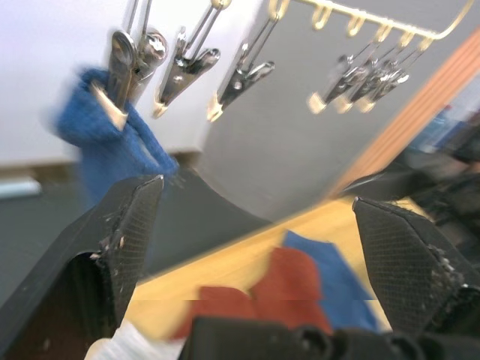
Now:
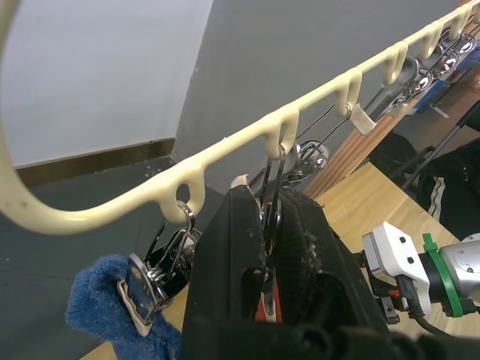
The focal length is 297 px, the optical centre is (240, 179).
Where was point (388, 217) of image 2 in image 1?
hidden
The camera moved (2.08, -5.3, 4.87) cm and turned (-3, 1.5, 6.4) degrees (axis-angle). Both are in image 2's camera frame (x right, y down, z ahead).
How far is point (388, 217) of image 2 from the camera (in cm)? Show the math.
Match in image 1: hidden, so can't triangulate
Depth by eye ≈ 46.5 cm
